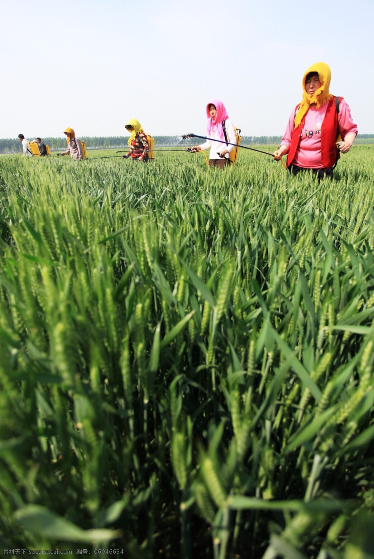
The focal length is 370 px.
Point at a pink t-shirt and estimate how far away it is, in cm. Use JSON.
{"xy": [314, 134], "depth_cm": 305.7}
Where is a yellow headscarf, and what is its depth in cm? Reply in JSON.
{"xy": [319, 92], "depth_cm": 292.6}
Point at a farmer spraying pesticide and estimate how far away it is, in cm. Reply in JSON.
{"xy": [318, 127], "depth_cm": 302.4}
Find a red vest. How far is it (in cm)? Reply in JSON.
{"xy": [325, 137], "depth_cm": 296.9}
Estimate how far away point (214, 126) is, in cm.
476.1
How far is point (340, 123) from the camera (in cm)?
298.5
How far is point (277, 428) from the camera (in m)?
1.044
